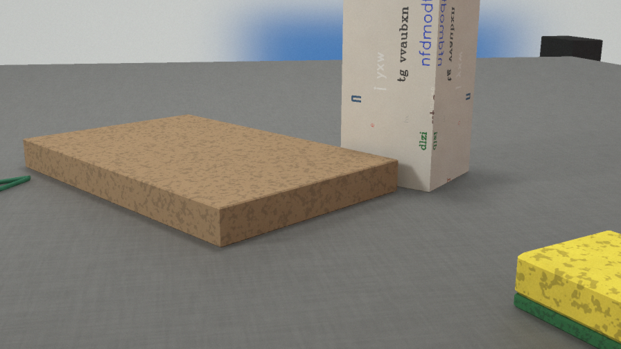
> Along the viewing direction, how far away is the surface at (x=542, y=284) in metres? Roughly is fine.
0.29
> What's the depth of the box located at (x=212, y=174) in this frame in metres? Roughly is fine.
0.43
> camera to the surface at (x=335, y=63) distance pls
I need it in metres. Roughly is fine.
1.27
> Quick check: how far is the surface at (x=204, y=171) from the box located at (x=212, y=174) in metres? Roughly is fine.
0.01
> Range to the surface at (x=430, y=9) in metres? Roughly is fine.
0.44
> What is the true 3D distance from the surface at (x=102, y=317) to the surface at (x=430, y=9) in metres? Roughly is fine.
0.28
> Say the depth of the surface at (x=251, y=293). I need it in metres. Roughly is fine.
0.32
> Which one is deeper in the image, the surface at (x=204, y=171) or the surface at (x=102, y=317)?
surface at (x=204, y=171)
